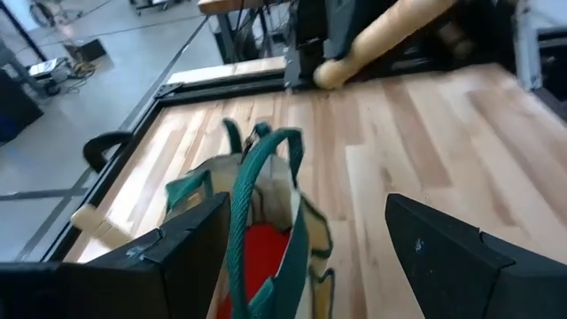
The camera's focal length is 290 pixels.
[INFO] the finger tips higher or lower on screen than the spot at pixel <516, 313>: higher
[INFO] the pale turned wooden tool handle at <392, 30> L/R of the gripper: right
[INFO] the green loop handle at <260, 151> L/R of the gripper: left
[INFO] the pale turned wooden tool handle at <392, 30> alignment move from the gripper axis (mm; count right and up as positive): (44, 69)
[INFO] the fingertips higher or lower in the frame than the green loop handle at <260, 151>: lower
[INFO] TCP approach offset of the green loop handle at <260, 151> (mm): 66
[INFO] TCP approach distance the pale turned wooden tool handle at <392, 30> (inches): 2.5
